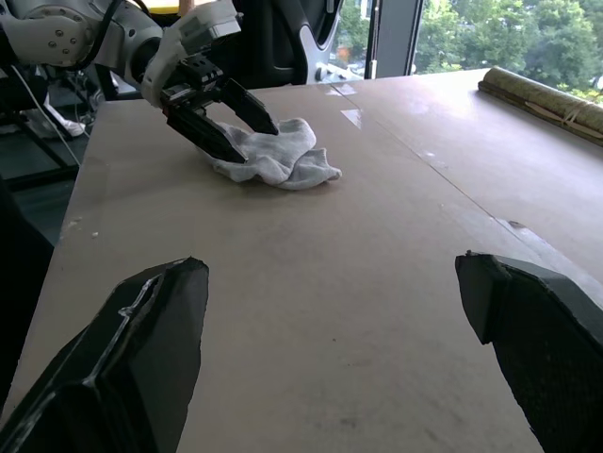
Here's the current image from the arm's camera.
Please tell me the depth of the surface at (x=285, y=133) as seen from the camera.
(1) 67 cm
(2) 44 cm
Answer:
2
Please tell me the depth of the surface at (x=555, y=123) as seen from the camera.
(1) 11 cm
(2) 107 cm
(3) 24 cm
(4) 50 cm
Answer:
4
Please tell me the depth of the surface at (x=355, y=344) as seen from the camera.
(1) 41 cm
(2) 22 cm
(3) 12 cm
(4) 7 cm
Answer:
2
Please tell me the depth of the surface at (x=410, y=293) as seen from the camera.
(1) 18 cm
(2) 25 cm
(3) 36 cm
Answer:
2
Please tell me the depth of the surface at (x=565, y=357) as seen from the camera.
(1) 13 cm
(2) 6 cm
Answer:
2
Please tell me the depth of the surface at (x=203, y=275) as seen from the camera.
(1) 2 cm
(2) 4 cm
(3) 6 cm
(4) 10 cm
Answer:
4
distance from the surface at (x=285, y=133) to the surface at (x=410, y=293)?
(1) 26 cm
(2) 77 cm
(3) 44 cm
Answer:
1
